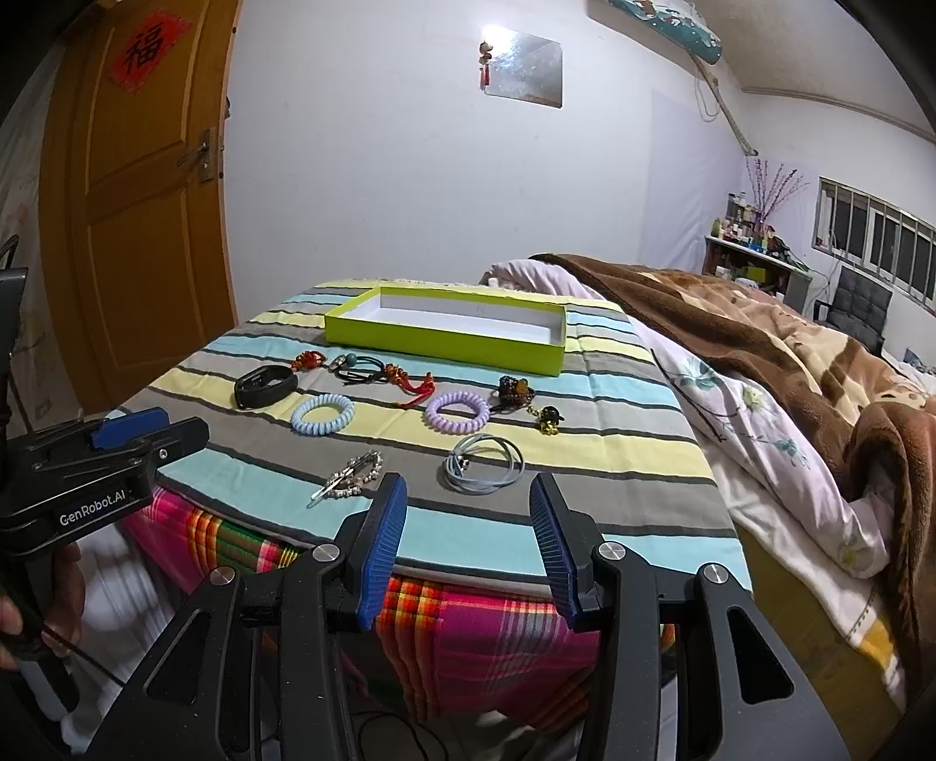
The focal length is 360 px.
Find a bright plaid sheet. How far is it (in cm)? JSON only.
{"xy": [463, 651], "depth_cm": 14.4}
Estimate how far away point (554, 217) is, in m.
1.538
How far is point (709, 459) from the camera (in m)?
0.418
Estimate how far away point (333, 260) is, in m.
1.351
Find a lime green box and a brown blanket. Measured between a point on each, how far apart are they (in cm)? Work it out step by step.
Lime green box: pixel (525, 347), depth ≈ 35.0 cm
Brown blanket: pixel (706, 336), depth ≈ 63.5 cm
Offset in the image plane ≈ 46.2 cm
Depth offset = 63.5 − 35.0 = 28.5 cm
Straight-line distance = √(offset in the image plane² + depth offset²) = √(46.2² + 28.5²) = 54.3 cm
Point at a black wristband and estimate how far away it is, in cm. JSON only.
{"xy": [248, 392], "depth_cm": 28.4}
